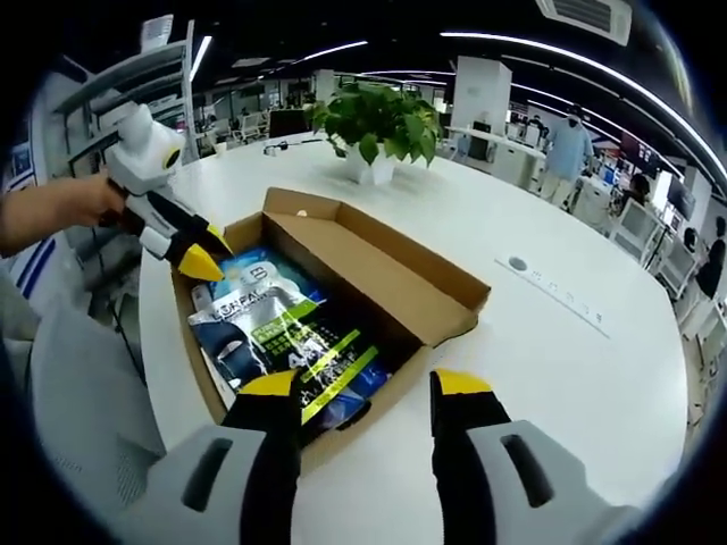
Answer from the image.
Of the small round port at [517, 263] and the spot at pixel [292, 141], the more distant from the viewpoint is the spot at pixel [292, 141].
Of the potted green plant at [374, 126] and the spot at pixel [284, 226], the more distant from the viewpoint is the potted green plant at [374, 126].
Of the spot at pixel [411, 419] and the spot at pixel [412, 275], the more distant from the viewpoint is the spot at pixel [412, 275].
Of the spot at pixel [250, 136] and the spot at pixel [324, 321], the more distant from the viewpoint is the spot at pixel [250, 136].
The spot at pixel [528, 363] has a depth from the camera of 23 centimetres.
